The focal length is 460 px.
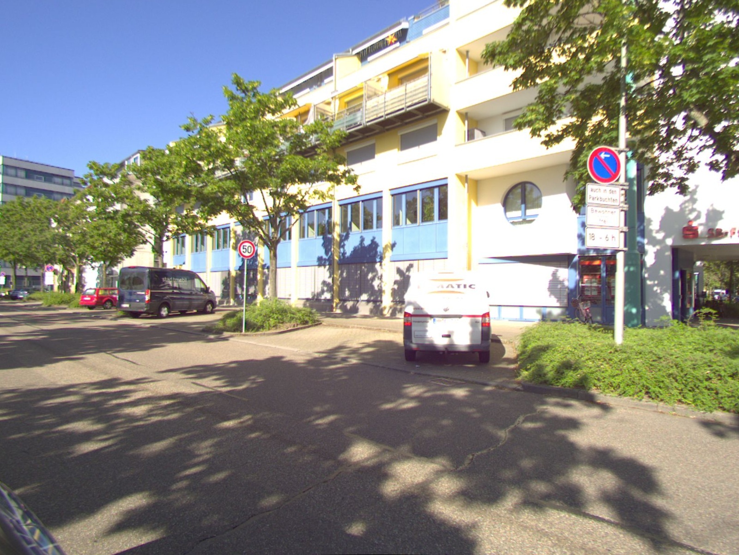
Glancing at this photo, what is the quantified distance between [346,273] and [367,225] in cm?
383

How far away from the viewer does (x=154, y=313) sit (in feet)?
82.3

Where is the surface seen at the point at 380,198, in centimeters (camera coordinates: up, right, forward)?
(390, 56, 2348)

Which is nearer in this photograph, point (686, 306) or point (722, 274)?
point (686, 306)

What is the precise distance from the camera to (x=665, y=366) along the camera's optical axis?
6.26 meters

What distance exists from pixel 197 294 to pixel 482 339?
777 inches

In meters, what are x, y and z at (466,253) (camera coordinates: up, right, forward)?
(1.04, 4.25, 20.10)

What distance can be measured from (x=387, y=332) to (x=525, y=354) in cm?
674

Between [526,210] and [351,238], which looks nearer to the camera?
[526,210]

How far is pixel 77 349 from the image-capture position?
1158 cm

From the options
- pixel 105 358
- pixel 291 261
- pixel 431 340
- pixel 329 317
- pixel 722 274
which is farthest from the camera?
pixel 722 274

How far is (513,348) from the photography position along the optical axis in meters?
11.9

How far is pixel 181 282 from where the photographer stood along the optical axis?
2395 centimetres

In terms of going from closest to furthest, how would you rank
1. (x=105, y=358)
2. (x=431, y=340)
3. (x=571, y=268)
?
(x=431, y=340)
(x=105, y=358)
(x=571, y=268)

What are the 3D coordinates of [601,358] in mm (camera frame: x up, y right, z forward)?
(-1197, 3539, 6966)

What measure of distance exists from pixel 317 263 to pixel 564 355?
2062cm

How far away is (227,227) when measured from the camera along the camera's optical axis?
35.4 metres

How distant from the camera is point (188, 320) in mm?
22061

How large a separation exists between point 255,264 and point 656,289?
79.1 ft

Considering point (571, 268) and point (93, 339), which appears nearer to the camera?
point (93, 339)

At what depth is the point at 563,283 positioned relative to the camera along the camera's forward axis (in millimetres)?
19014

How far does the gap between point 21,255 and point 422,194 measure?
5819 centimetres

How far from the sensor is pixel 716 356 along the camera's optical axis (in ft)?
20.0
